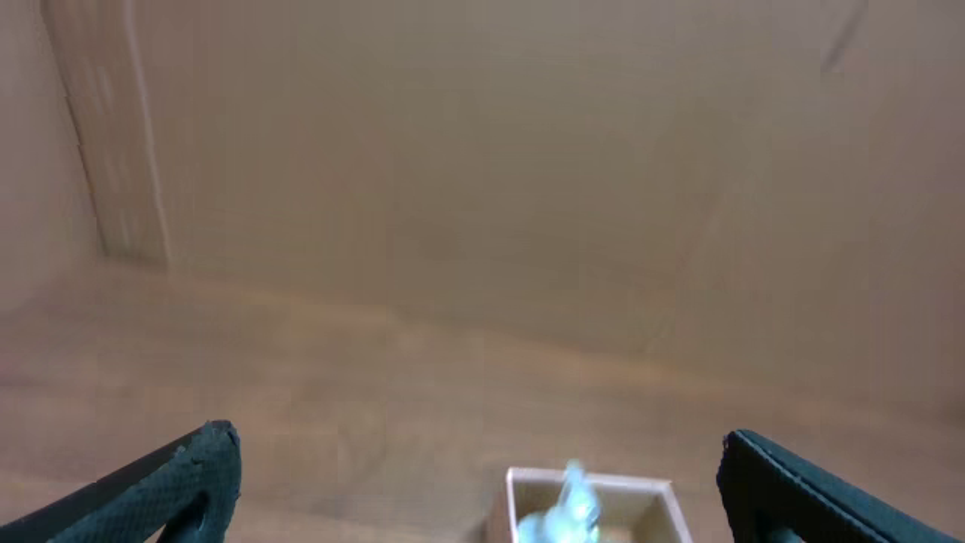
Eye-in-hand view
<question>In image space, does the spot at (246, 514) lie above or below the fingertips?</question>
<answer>below</answer>
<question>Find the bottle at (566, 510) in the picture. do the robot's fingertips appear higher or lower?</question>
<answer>higher</answer>
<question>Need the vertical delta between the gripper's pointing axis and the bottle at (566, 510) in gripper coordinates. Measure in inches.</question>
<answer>down by 12.3 in</answer>
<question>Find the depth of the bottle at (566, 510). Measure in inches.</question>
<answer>17.3 in</answer>
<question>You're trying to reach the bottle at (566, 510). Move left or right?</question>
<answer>right</answer>
